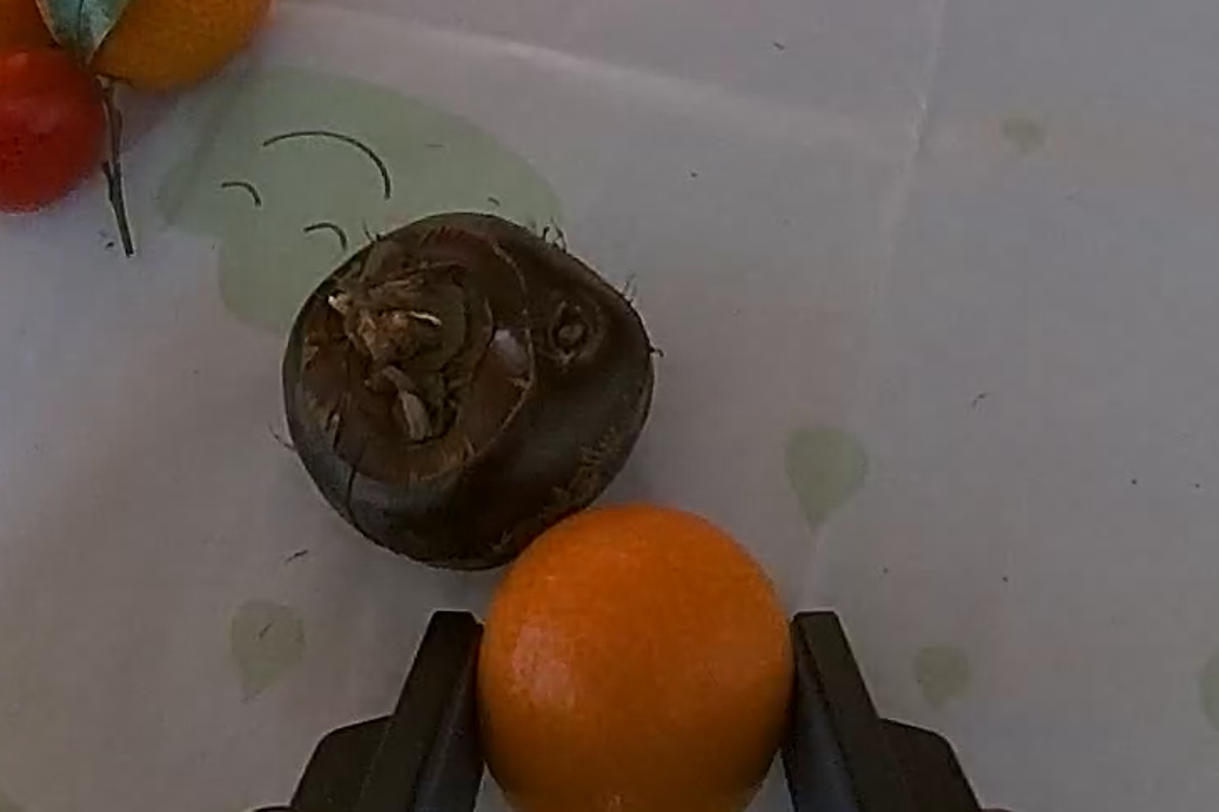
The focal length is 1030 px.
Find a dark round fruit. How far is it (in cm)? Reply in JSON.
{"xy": [462, 372], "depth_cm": 11.5}
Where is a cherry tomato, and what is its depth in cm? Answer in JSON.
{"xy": [15, 131], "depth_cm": 13.7}
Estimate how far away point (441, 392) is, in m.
0.114
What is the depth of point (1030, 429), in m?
0.132
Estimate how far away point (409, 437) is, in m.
0.114
